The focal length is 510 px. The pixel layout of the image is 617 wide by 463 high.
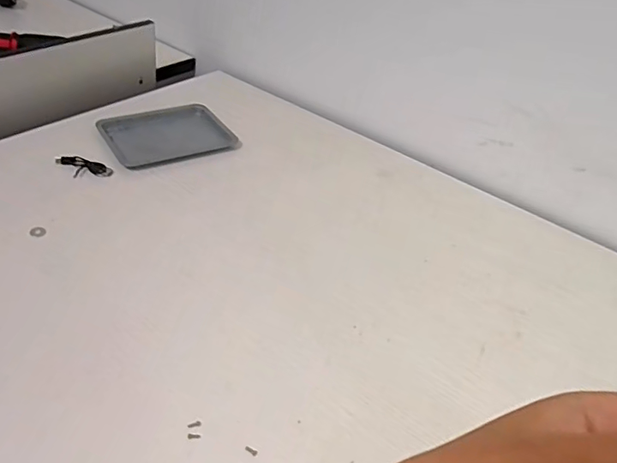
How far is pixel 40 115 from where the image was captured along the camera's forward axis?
0.74 meters

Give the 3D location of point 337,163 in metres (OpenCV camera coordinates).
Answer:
(0.037, -0.092, 0.697)

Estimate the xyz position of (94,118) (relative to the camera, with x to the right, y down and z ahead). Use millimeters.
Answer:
(-298, -157, 687)

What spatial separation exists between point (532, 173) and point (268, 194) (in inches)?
12.91

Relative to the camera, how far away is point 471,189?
69.8 cm

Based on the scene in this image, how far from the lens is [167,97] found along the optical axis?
2.597 feet

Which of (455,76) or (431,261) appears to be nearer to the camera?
(431,261)

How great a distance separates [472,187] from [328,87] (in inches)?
10.83

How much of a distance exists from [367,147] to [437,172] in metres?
0.10

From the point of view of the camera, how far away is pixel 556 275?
59.0cm

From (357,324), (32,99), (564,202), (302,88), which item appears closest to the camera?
(357,324)

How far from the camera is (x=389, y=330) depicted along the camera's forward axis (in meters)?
0.50

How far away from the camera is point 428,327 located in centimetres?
51.2

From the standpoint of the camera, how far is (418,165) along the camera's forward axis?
0.73 m

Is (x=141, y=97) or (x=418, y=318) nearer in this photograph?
(x=418, y=318)

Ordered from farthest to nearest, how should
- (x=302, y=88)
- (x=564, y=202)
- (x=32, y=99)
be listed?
(x=302, y=88) → (x=32, y=99) → (x=564, y=202)

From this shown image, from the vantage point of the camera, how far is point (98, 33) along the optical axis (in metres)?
0.76

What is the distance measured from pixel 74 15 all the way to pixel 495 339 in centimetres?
109.7

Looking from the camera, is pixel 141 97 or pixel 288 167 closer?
pixel 288 167

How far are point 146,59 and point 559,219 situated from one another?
65.5 cm

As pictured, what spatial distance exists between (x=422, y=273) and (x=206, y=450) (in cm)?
29.5

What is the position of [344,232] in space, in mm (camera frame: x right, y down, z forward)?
(39, 1, 589)

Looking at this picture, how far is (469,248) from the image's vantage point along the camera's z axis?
1.998 feet
